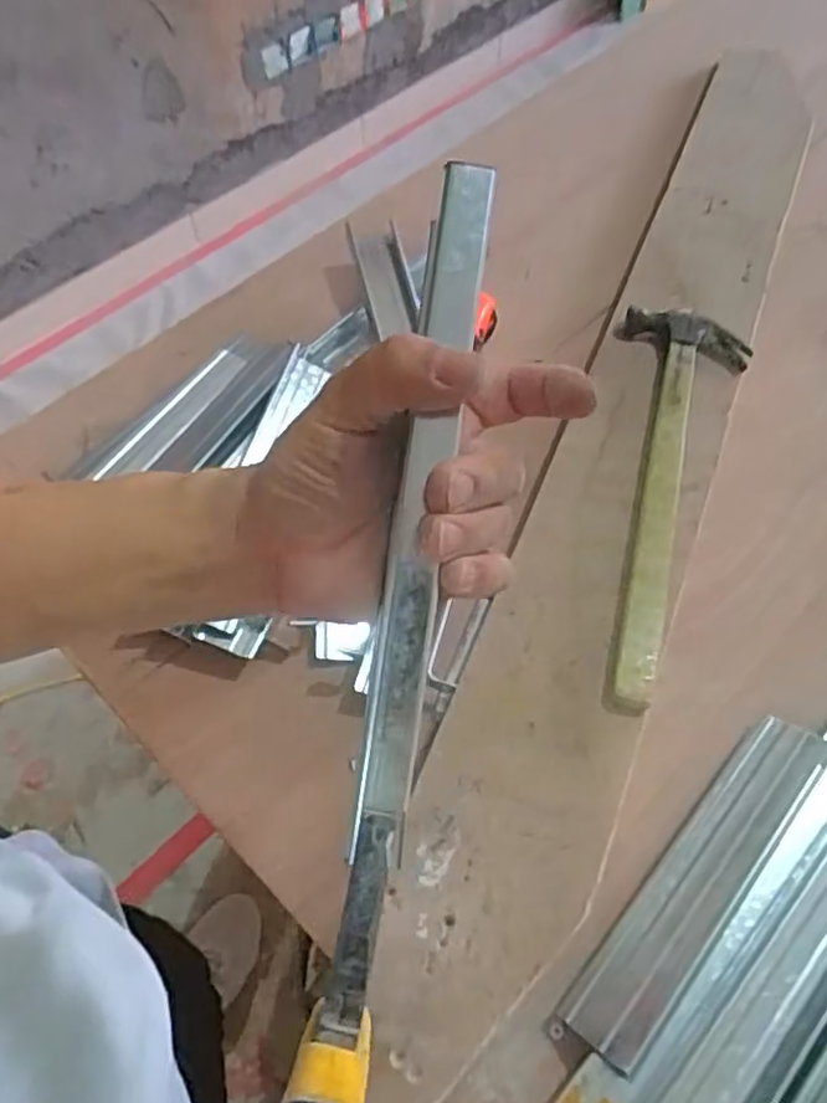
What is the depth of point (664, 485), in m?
0.605
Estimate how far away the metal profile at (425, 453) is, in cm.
26.5
